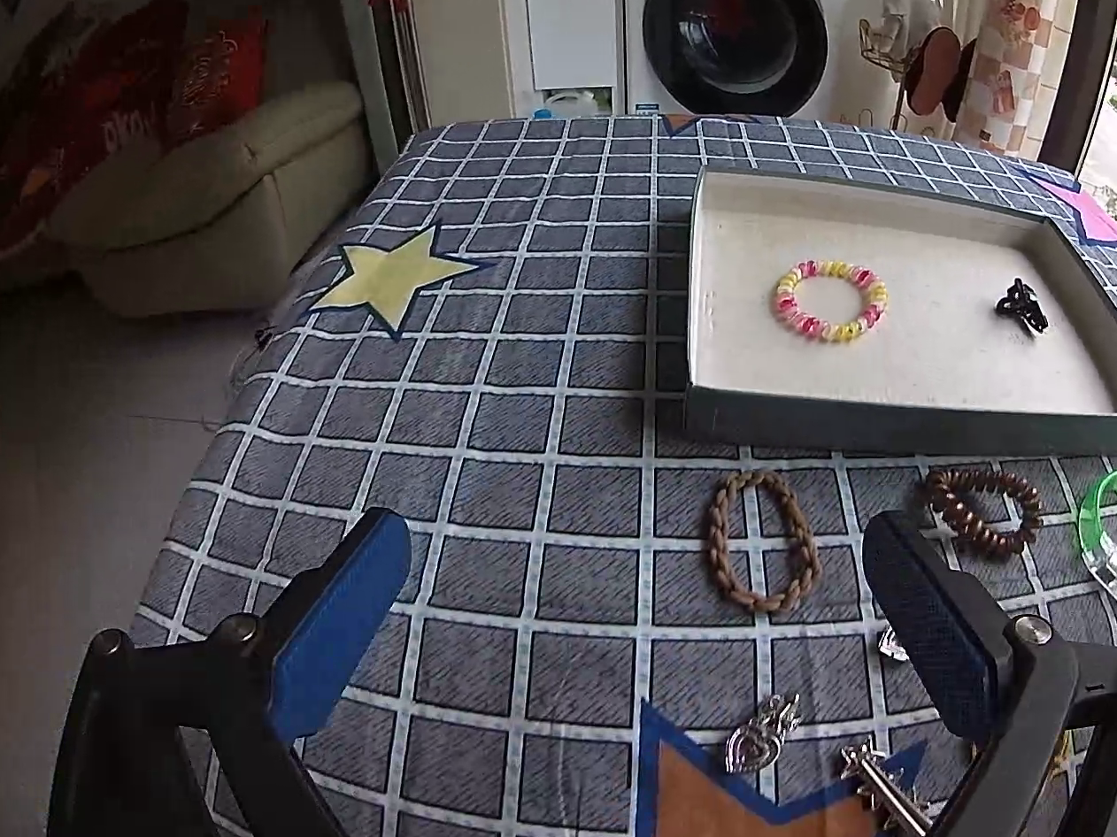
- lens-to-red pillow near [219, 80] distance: 102 cm
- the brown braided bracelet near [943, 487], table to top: 2 cm
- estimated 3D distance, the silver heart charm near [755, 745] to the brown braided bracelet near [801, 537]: 8 cm
